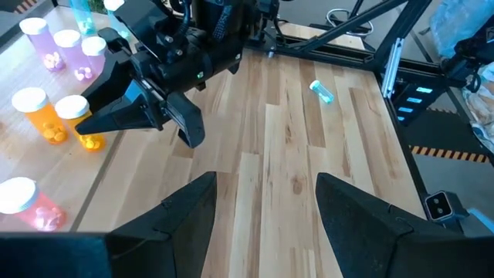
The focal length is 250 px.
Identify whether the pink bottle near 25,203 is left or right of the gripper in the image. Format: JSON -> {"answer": "left"}
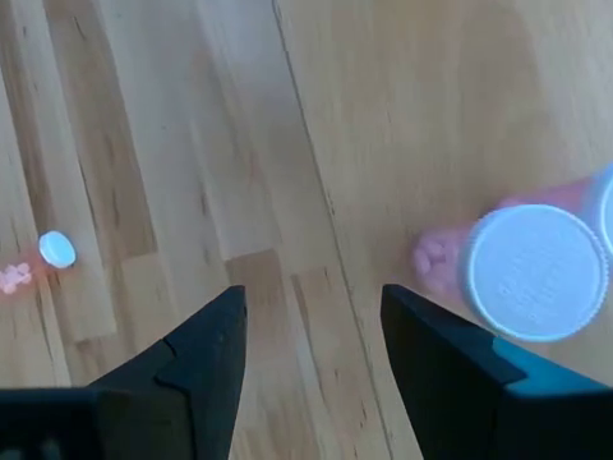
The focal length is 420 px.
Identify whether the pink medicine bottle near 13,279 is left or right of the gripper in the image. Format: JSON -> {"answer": "left"}
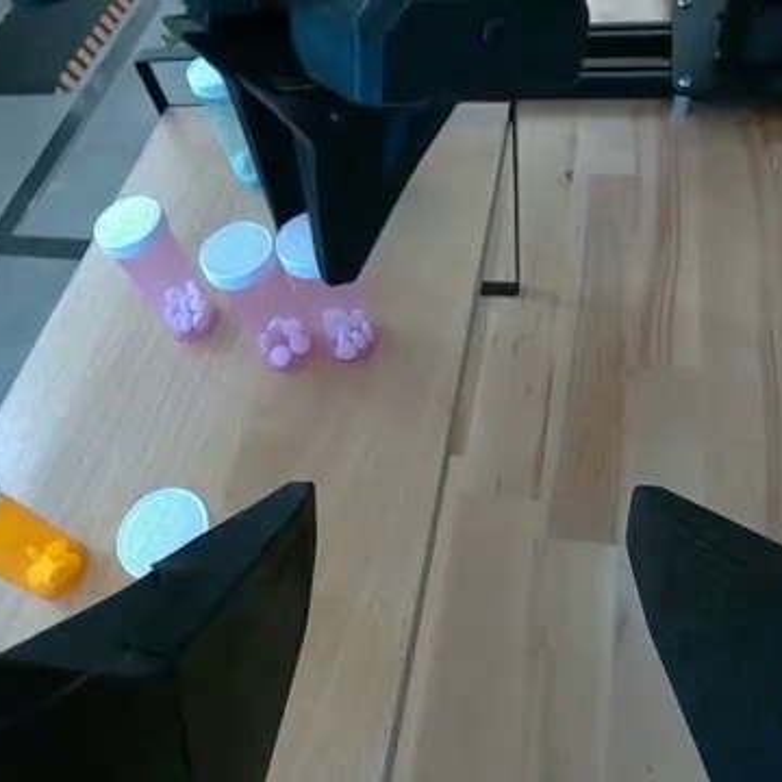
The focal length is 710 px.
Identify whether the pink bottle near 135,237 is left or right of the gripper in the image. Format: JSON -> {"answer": "left"}
